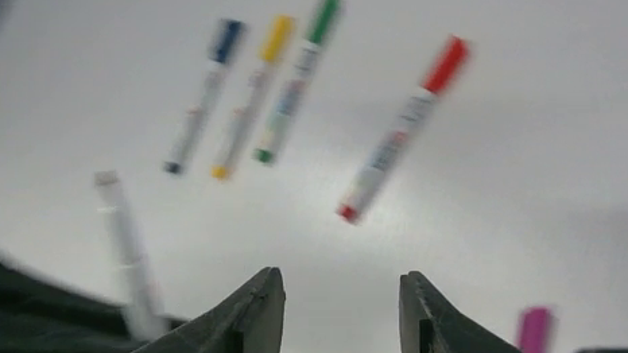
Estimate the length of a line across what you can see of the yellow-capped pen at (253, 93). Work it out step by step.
Real size ≈ 14.4 cm
Endpoints: (217, 178), (287, 16)
Size in the image = √((287 - 217)² + (178 - 16)²) = 176 px
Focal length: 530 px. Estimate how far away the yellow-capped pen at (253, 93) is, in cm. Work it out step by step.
Distance from the camera = focal length × real size / size in the image = 530 × 14.4 / 176 = 43.4 cm
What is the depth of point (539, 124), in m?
0.318
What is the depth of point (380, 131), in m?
0.360
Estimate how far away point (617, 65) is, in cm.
31.1
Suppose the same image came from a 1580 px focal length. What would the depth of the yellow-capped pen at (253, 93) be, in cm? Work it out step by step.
Distance from the camera = focal length × real size / size in the image = 1580 × 14.4 / 176 = 129.3 cm
